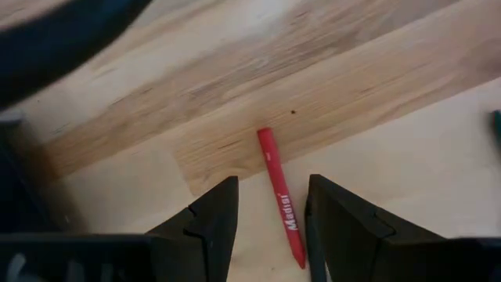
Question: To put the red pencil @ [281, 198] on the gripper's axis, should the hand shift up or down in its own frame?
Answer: Down.

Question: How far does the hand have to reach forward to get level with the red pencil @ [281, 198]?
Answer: 29 mm forward.

